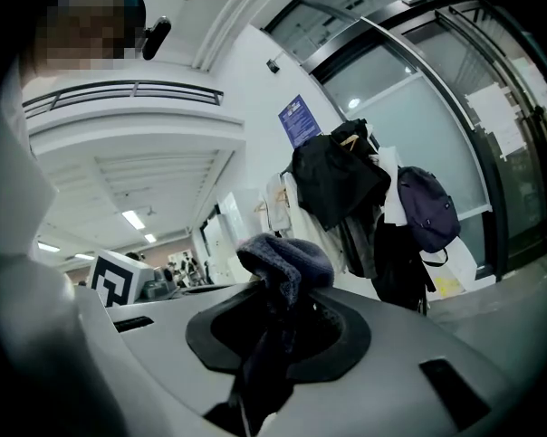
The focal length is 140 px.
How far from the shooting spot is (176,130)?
1109 millimetres

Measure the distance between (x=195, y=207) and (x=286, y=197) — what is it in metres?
3.610

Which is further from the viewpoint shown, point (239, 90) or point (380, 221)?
point (239, 90)

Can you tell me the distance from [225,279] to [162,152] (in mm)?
2053

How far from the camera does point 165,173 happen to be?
1909mm

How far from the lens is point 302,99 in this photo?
938 mm

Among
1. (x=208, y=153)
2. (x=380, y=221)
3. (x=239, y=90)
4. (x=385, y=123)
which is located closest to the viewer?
(x=380, y=221)

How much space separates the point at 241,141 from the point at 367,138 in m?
1.532

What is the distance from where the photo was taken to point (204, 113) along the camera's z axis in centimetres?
127.6

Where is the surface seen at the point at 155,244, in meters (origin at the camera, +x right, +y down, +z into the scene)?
(-4.286, 0.966, 4.108)

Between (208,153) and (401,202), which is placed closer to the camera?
(401,202)

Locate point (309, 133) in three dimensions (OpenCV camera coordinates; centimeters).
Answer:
(28.5, -69.3, 98.1)

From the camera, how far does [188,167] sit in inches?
82.30

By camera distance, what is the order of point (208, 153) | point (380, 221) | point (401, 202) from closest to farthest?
point (401, 202) < point (380, 221) < point (208, 153)

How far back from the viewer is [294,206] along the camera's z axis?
2.670ft

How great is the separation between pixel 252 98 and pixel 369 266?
2.049 meters

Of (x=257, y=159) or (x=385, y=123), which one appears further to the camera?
(x=257, y=159)

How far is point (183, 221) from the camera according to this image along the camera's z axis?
413.4 centimetres

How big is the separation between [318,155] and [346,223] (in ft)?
1.256

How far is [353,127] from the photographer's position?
0.538 metres

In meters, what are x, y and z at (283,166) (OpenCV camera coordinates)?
(0.097, -0.492, 1.252)

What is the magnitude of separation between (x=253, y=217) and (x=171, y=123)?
1362 mm

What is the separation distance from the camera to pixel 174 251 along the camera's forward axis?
4546 mm
